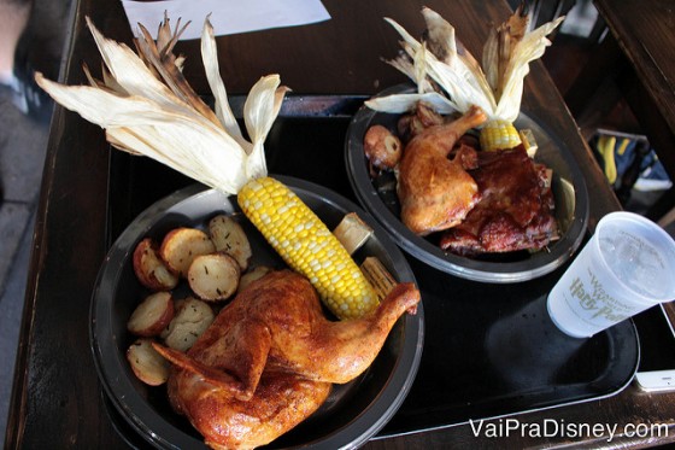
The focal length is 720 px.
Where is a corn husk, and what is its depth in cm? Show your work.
Location: (174, 109)
Edges: (36, 75), (263, 147)
Apparent size = sqrt((263 - 36)^2 + (147 - 75)^2) = 238 px
Actual size ≈ 19.3 cm
Depth = focal length * actual size / apparent size = 720 * 19.3 / 238 = 58.4 cm
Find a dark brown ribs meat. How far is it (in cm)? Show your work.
Location: (506, 206)
Edges: (473, 255), (535, 164)
Apparent size = sqrt((535 - 473)^2 + (255 - 164)^2) = 110 px
Actual size ≈ 9.9 cm
Depth = focal length * actual size / apparent size = 720 * 9.9 / 110 = 64.8 cm
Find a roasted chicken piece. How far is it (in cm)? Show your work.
Location: (274, 360)
Edges: (175, 408), (416, 290)
Apparent size = sqrt((416 - 175)^2 + (408 - 290)^2) = 268 px
Actual size ≈ 19.4 cm
Depth = focal length * actual size / apparent size = 720 * 19.4 / 268 = 52.1 cm
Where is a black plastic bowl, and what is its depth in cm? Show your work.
Location: (485, 263)
Edges: (347, 171), (583, 232)
Apparent size = sqrt((583 - 347)^2 + (232 - 171)^2) = 244 px
Actual size ≈ 22.1 cm
Depth = focal length * actual size / apparent size = 720 * 22.1 / 244 = 65.2 cm
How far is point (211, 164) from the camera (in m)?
0.60
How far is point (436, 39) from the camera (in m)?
0.70
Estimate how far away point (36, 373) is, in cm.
53.0
